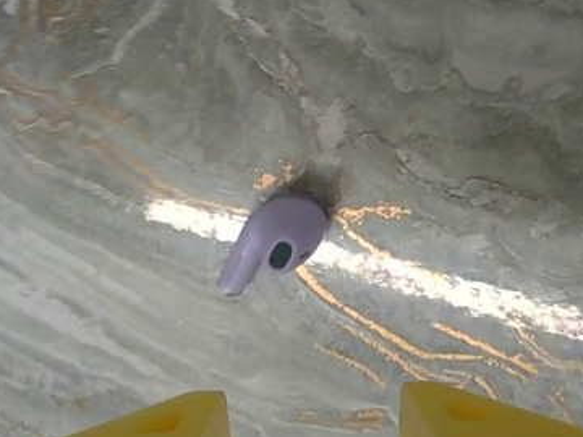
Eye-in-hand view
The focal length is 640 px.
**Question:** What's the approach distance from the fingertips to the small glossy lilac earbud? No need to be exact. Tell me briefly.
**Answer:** 3 cm along the approach axis.

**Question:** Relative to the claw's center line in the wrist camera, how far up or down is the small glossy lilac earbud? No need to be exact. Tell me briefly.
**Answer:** A correction of 1 cm up.

